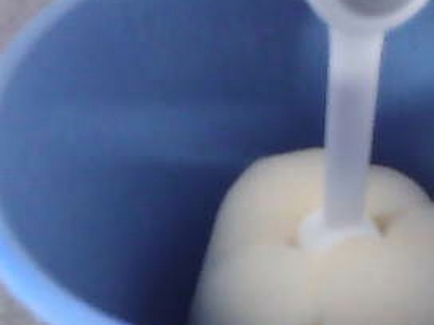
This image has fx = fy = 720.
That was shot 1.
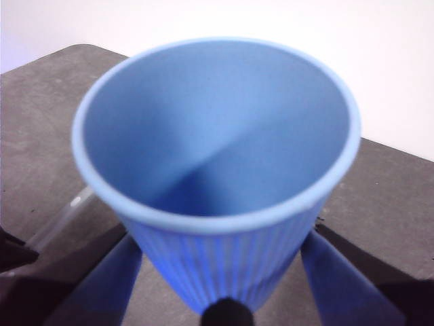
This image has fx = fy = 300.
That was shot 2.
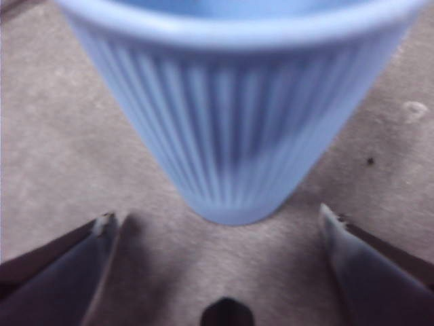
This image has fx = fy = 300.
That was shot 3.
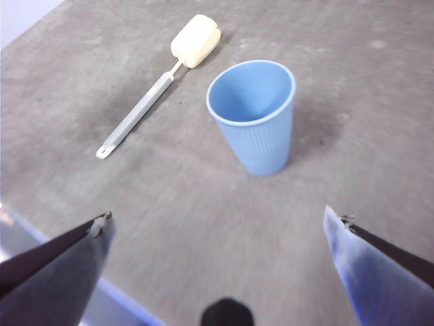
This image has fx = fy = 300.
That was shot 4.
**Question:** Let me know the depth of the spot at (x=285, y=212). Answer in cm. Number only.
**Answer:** 31.9

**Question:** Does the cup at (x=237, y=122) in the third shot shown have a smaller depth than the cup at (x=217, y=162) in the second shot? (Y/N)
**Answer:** Y

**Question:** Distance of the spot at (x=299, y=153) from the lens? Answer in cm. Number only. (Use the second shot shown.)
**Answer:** 11.2

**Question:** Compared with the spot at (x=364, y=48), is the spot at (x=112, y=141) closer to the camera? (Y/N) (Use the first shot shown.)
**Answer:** N

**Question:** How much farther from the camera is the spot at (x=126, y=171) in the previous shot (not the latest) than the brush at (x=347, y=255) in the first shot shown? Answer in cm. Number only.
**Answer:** 4.9

